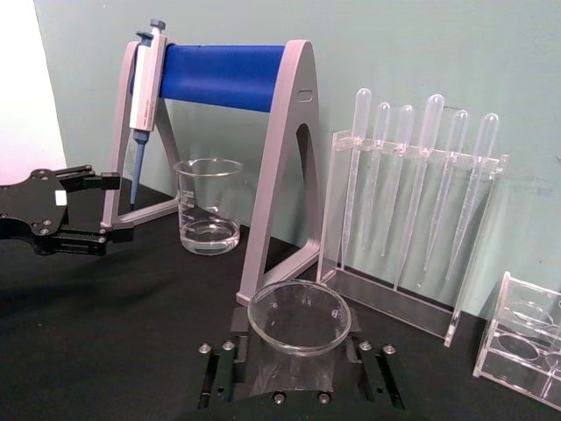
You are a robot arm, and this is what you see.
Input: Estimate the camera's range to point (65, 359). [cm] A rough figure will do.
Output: It's 31 cm away.
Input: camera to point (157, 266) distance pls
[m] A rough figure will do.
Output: 0.45 m.
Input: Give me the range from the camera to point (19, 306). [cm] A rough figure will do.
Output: About 37 cm from the camera.
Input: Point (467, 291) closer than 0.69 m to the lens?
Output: yes
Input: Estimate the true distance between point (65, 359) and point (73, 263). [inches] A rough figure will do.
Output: 7 in or so.
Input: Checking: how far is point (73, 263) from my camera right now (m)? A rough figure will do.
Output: Around 0.44 m.
